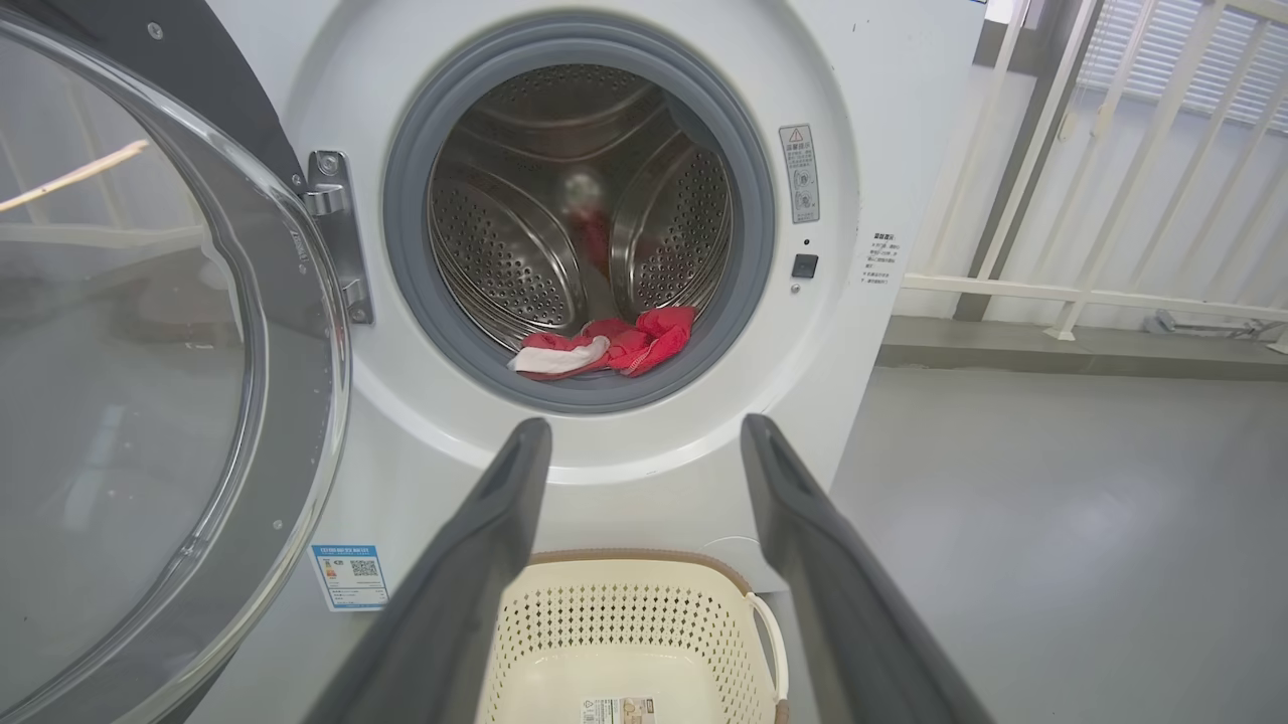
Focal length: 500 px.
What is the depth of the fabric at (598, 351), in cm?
50.8
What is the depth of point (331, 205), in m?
0.375
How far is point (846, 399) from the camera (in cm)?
50.9
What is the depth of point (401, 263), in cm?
42.1
